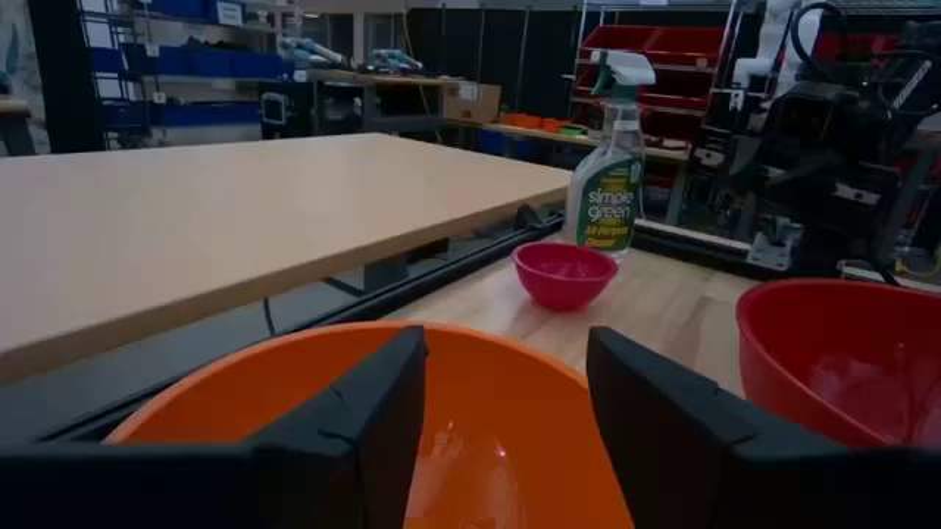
how far do I still have to push forward to be even with the orange bowl located at [515, 470]
(Unit: m) Round it.

It's 0.12 meters.

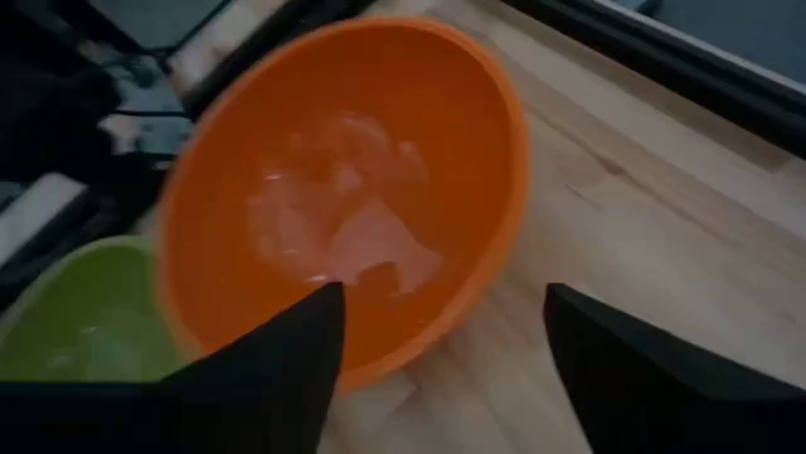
how far do I still have to push forward to be even with the lime green bowl located at [85, 333]
(Unit: m) Round it.

It's 0.19 meters.

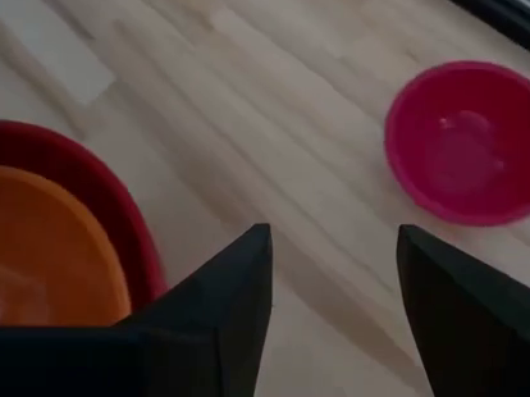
how far do I still have to push forward to be even with the orange bowl located at [17, 267]
(Unit: m) Round it.

It's 0.14 meters.

